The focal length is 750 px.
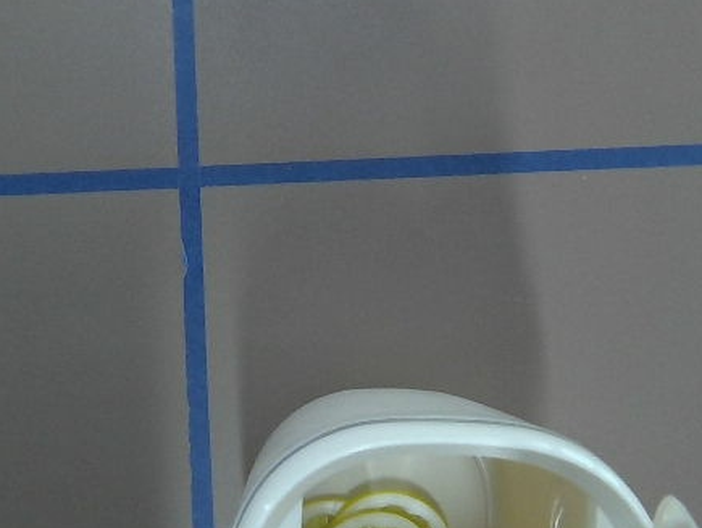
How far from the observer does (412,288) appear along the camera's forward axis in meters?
0.36

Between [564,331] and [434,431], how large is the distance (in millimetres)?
164

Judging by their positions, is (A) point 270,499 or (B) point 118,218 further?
(B) point 118,218

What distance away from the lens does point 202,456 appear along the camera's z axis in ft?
1.13

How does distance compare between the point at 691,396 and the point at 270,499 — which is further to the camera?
the point at 691,396

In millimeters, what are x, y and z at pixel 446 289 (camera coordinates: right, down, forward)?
(45, 12, 358)

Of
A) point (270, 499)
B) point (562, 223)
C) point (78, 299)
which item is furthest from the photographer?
point (562, 223)

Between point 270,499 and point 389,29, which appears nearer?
point 270,499

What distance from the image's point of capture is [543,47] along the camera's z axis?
1.203ft

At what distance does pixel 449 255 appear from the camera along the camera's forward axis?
0.36m

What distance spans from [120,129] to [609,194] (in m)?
0.23

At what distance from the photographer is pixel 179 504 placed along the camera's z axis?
342 millimetres

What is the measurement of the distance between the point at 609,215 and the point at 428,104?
10.2 cm

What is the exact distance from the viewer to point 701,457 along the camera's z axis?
36.5 centimetres

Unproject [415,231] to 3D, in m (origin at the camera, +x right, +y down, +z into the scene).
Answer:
(0.030, -0.015, 0.358)

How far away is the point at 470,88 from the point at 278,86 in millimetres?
92

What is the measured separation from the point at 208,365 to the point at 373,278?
0.288 feet

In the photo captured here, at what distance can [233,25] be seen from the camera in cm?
35.4

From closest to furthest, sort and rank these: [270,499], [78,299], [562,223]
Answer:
1. [270,499]
2. [78,299]
3. [562,223]

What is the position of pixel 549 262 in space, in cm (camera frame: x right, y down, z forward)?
(9.5, -0.1, 36.3)

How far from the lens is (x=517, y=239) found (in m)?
0.36

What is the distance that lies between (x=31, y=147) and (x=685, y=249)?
1.031 ft

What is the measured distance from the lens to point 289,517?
217 mm
